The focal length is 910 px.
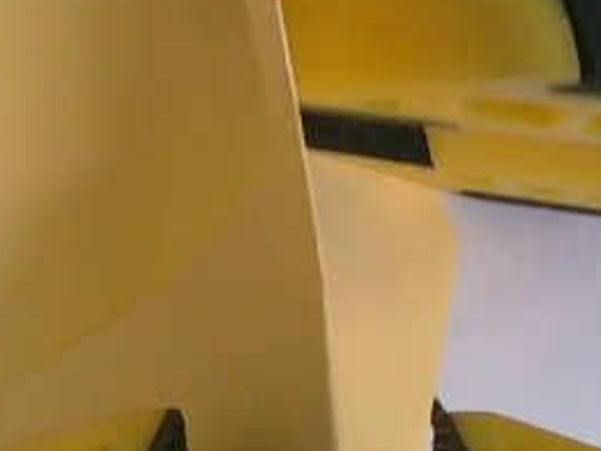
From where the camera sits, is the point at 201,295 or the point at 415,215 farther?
the point at 415,215

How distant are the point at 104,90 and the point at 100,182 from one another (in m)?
0.014

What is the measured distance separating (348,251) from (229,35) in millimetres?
39

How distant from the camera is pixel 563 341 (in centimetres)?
16.7

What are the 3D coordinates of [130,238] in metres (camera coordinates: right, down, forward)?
(-0.022, 0.001, 0.121)

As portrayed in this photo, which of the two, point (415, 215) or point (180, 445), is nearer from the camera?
point (180, 445)

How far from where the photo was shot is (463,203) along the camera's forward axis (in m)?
0.164

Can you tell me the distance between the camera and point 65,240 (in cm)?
11.6

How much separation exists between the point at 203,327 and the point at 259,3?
0.042 meters

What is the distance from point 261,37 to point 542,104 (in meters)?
0.033

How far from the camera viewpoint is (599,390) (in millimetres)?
168

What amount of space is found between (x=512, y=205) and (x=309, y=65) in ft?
0.276

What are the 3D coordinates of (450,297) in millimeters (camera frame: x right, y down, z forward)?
(25, 12, 153)

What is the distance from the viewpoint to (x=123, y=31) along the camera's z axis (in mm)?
132

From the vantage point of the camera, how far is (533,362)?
0.526ft

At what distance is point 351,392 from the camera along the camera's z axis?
5.28 inches

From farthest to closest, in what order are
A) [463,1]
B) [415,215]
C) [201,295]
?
[415,215] → [201,295] → [463,1]

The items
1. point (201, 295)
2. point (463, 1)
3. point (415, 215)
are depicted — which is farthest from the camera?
point (415, 215)

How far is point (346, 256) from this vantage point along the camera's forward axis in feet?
0.469

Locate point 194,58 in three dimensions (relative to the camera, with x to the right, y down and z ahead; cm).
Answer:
(-1.6, -2.6, 13.8)

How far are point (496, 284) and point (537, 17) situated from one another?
0.090 m

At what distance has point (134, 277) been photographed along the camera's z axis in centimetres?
12.0
